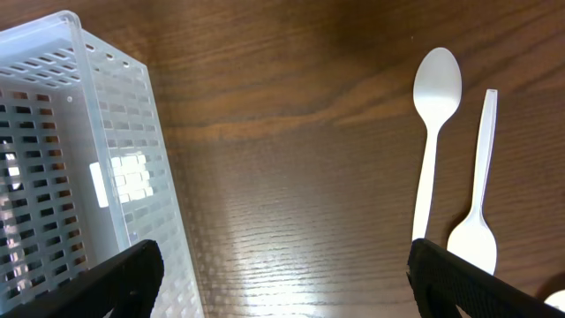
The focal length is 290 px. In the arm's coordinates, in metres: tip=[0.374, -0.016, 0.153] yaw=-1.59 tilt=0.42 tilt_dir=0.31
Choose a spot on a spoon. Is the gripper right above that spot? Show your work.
Spoon: at (438, 75)
Where the gripper would land: (306, 191)
Error right in the picture ≈ 0.106 m
Error up in the picture ≈ 0.099 m
Picture right, in the arm's axes = (cos(yaw), sin(yaw)) = (cos(-1.59), sin(-1.59)) = (-0.019, -1.000)
Picture up, in the arm's axes = (-sin(yaw), cos(yaw)) = (1.000, -0.019)
Move = error right · picture right + error up · picture up = 0.106 · (-0.019, -1.000) + 0.099 · (1.000, -0.019) = (0.097, -0.108) m
Goal = tip + move = (0.374, -0.016) + (0.097, -0.108) = (0.471, -0.124) m
Distance to move = √(0.097² + (-0.108)²) = 0.145 m
Lined up (within 0.02 m)? 0.145 ≥ 0.02, so no
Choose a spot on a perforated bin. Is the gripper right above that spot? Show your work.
Perforated bin: at (89, 202)
Where the gripper would land: (306, 191)
Error right in the picture ≈ -0.219 m
Error up in the picture ≈ -0.018 m
Picture right, in the arm's axes = (cos(yaw), sin(yaw)) = (cos(-1.59), sin(-1.59)) = (-0.019, -1.000)
Picture up, in the arm's axes = (-sin(yaw), cos(yaw)) = (1.000, -0.019)
Move = error right · picture right + error up · picture up = -0.219 · (-0.019, -1.000) + (-0.018) · (1.000, -0.019) = (-0.014, 0.219) m
Goal = tip + move = (0.374, -0.016) + (-0.014, 0.219) = (0.360, 0.203) m
Distance to move = √((-0.014)² + 0.219²) = 0.219 m
Lined up (within 0.02 m)? 0.219 ≥ 0.02, so no
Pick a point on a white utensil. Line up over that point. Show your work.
White utensil: at (471, 243)
Where the gripper would land: (306, 191)
Error right in the picture ≈ 0.136 m
Error up in the picture ≈ -0.037 m
Picture right, in the arm's axes = (cos(yaw), sin(yaw)) = (cos(-1.59), sin(-1.59)) = (-0.019, -1.000)
Picture up, in the arm's axes = (-sin(yaw), cos(yaw)) = (1.000, -0.019)
Move = error right · picture right + error up · picture up = 0.136 · (-0.019, -1.000) + (-0.037) · (1.000, -0.019) = (-0.040, -0.135) m
Goal = tip + move = (0.374, -0.016) + (-0.040, -0.135) = (0.334, -0.151) m
Distance to move = √((-0.040)² + (-0.135)²) = 0.141 m
Already lined up (within 0.02 m)? 0.141 ≥ 0.02, so no
